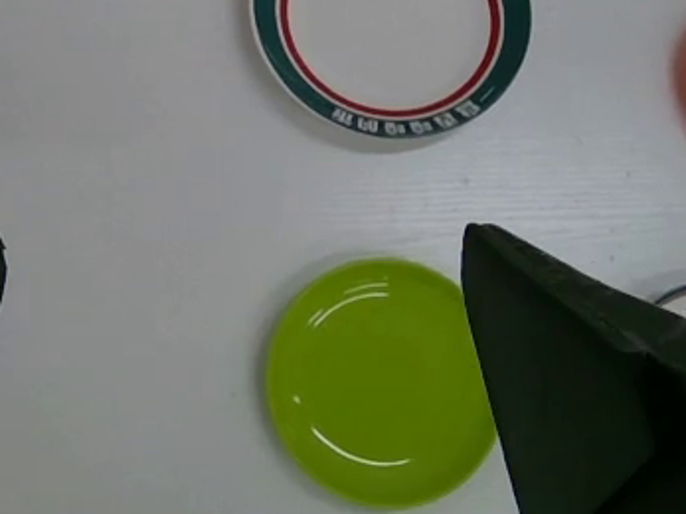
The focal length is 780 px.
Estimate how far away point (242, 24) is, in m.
0.556
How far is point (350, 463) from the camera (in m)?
0.473
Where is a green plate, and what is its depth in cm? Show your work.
Pixel: (380, 412)
Endpoints: (345, 266), (403, 506)
Span in the image = sqrt((403 - 345)^2 + (506 - 266)^2) = 247 px
Actual span: about 14.9 cm
Distance = focal length * actual span / span in the image = 780 * 14.9 / 247 = 47.1 cm
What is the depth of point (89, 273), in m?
0.505
